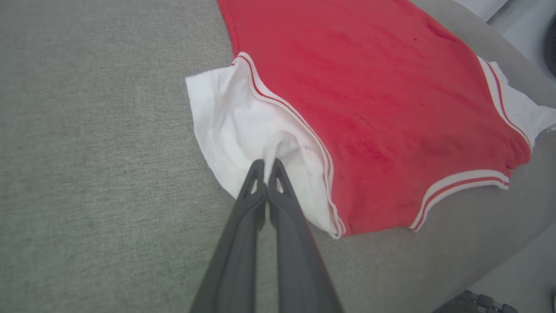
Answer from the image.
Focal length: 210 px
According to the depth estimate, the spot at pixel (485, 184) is 20.9 centimetres from the camera.
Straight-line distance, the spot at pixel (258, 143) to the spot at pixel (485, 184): 23.9 centimetres.
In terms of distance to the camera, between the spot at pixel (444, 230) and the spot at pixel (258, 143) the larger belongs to the spot at pixel (444, 230).
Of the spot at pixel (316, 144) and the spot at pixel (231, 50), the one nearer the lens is the spot at pixel (316, 144).
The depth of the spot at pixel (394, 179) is 18.1 centimetres.
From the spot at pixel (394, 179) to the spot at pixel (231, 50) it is 18.9 centimetres.
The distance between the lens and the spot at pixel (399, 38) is 28.8 centimetres.
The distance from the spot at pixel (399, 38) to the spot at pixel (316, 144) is 24.0 centimetres.
